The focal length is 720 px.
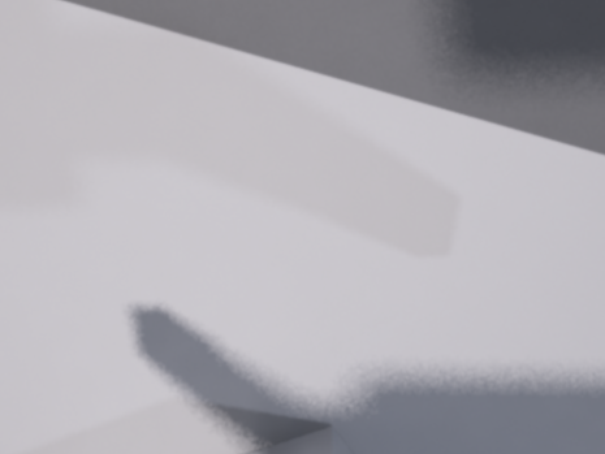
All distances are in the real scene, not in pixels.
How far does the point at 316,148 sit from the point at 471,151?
3.2cm

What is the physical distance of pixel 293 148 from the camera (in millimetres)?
149

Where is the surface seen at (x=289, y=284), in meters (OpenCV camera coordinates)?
(-0.003, 0.014, 0.171)

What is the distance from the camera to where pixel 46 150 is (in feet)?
0.492

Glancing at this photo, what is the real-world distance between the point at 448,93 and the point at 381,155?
0.019 m

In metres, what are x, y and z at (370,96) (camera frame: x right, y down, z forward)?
(0.013, -0.026, 0.142)

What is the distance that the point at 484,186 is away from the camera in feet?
0.507

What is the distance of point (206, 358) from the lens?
186 millimetres

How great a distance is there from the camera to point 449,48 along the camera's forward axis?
0.137 metres

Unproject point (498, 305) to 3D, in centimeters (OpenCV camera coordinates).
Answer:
(4.7, 1.9, 17.4)

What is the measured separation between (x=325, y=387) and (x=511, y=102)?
0.296 feet

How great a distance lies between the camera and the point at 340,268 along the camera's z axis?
168 mm

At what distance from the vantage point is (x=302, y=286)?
6.75 inches

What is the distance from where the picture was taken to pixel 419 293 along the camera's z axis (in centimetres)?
17.2

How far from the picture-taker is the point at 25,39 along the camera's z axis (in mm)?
136
